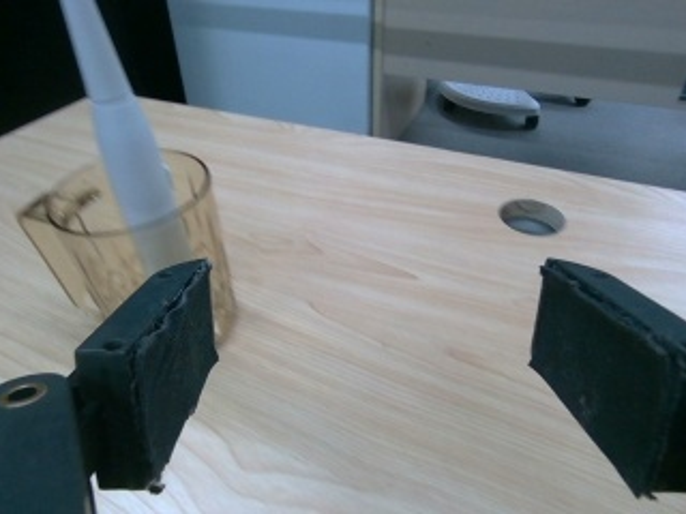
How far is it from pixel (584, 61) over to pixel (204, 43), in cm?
111.4
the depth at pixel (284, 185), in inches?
16.2
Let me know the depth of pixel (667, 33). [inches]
41.3
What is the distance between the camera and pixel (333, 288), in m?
0.312
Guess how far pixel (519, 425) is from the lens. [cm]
23.4
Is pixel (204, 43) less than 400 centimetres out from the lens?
yes
